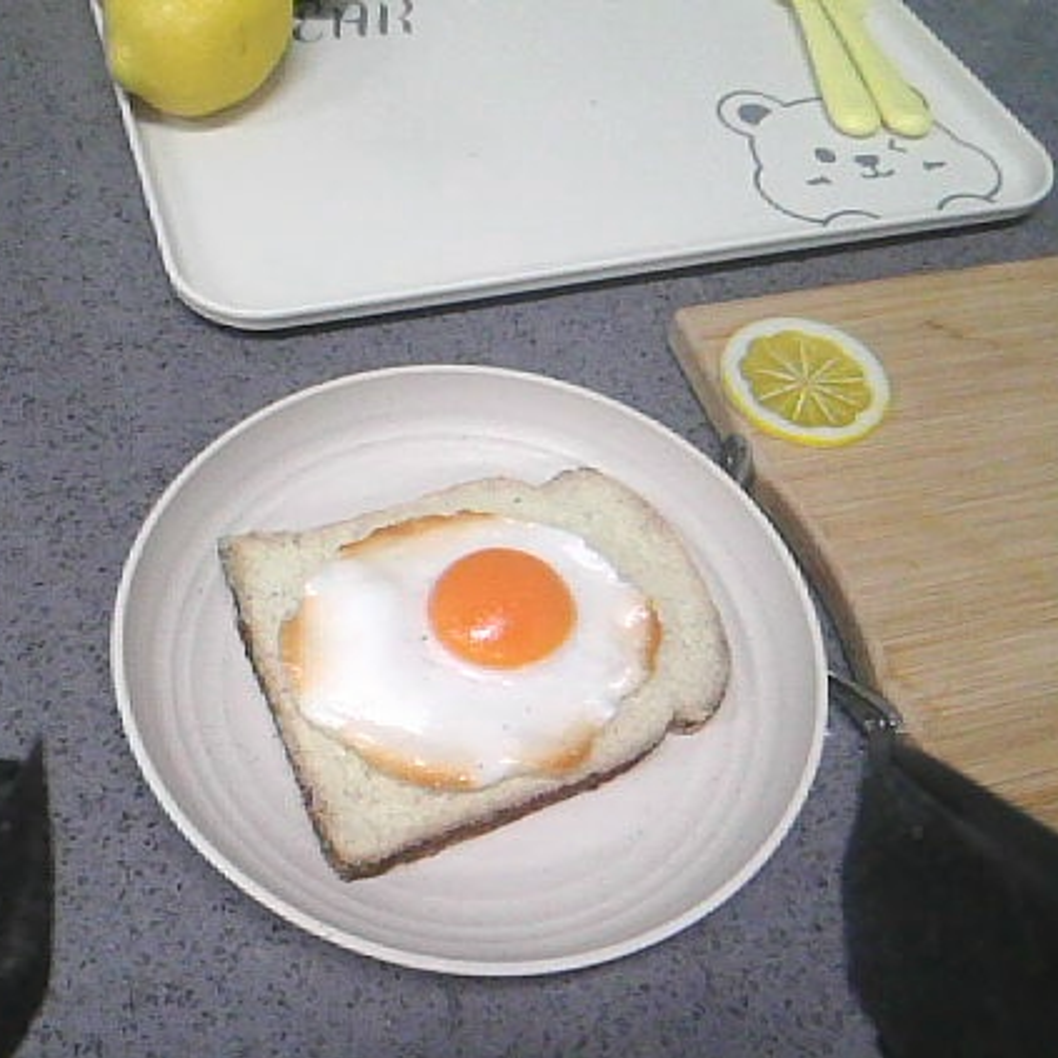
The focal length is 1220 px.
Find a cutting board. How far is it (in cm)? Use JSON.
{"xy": [1024, 551], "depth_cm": 39.5}
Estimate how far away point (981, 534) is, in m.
0.40
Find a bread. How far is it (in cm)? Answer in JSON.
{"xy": [373, 819], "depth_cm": 31.4}
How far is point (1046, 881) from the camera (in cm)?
8.0
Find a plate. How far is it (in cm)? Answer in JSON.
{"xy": [596, 876], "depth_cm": 32.3}
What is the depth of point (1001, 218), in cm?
51.6
